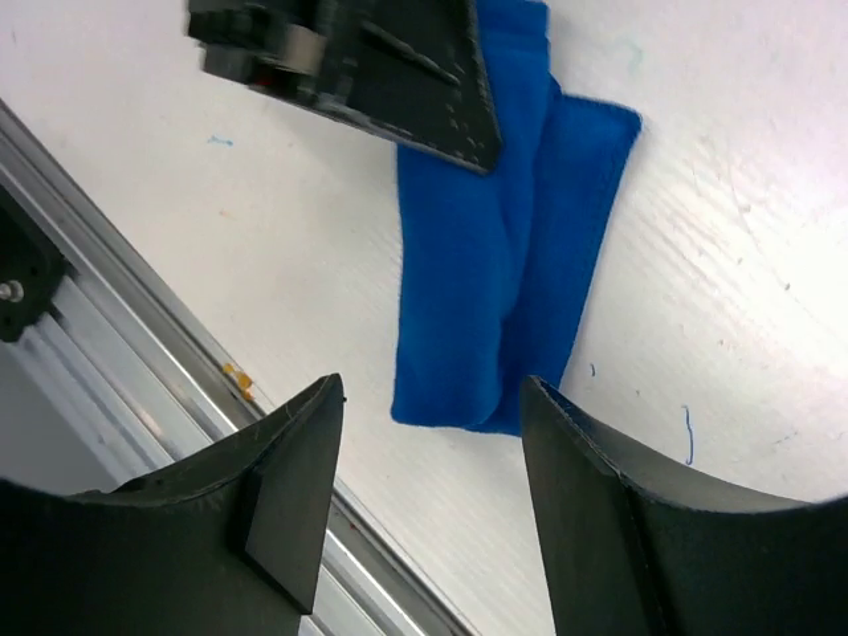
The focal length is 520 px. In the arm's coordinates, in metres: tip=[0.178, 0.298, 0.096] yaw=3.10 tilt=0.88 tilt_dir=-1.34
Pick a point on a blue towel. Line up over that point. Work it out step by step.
Blue towel: pixel (501, 245)
Spot straight below the gripper: (471, 369)
Error right in the picture ≈ 0.010 m
Error up in the picture ≈ 0.046 m
Picture right, in the arm's axes = (cos(yaw), sin(yaw)) = (cos(3.10), sin(3.10)) = (-0.999, 0.042)
Picture up, in the arm's axes = (-sin(yaw), cos(yaw)) = (-0.042, -0.999)
Move = error right * picture right + error up * picture up = 0.010 * (-0.999, 0.042) + 0.046 * (-0.042, -0.999) = (-0.012, -0.046) m
Goal = tip + move = (0.178, 0.298) + (-0.012, -0.046) = (0.166, 0.252) m
Length of the move = sqrt((-0.012)^2 + (-0.046)^2) = 0.048 m
Already lined up (within 0.02 m)? 0.048 >= 0.02, so no
